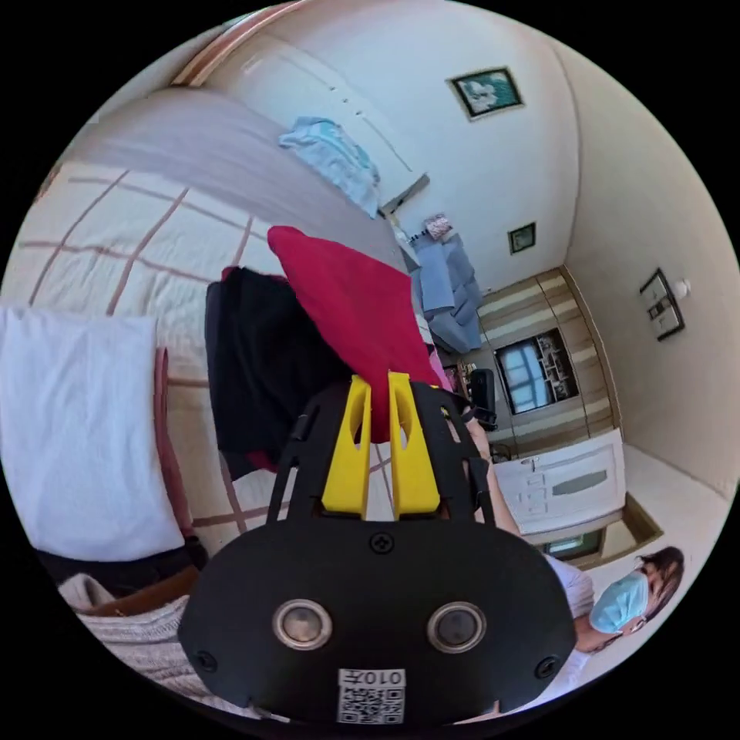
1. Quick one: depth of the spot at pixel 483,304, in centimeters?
385 cm
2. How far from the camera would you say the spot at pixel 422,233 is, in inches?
80 in
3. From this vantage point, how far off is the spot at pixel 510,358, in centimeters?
361 cm
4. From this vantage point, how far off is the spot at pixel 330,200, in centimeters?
85 cm
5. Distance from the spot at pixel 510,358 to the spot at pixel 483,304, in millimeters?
1207 mm
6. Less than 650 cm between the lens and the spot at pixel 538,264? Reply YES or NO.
YES
